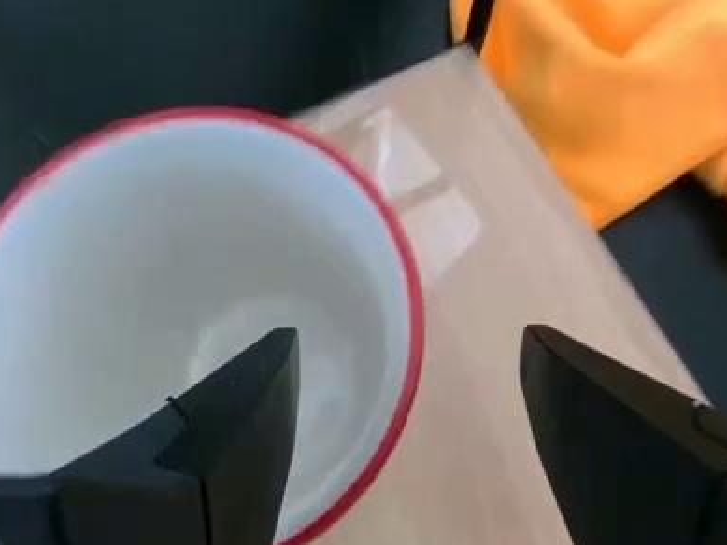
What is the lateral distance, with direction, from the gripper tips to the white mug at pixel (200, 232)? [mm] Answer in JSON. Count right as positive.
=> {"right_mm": -45}
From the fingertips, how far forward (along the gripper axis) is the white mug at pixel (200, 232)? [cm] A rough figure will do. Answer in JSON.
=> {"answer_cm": 4}
